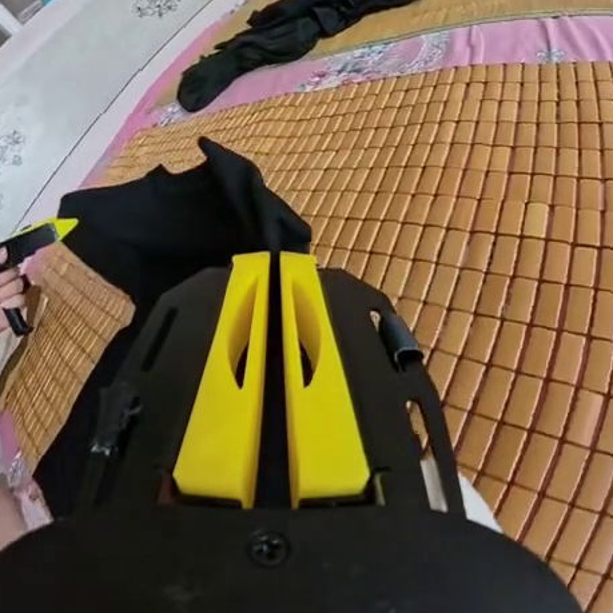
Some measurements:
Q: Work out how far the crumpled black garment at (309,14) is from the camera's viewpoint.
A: About 0.684 meters.
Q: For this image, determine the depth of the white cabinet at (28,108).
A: About 0.866 meters.
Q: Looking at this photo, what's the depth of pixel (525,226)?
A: About 0.297 meters.
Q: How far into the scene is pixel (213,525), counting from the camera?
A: About 0.051 meters.
